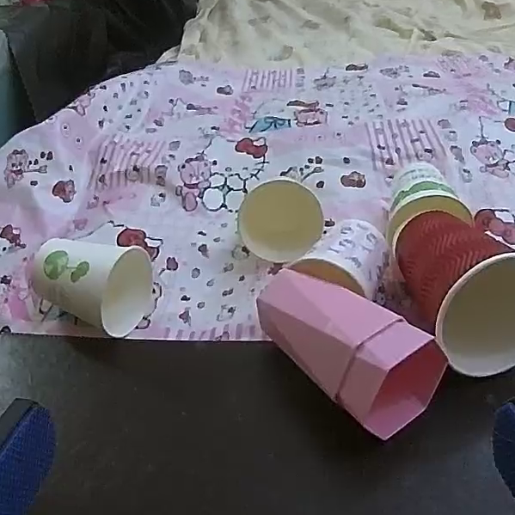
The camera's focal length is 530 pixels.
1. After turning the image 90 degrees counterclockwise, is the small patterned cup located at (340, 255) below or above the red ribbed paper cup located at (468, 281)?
Below
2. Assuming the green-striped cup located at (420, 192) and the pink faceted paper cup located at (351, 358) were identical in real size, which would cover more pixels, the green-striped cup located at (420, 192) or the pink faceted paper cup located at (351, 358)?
The pink faceted paper cup
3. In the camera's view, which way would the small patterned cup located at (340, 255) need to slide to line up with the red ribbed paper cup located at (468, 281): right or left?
Right
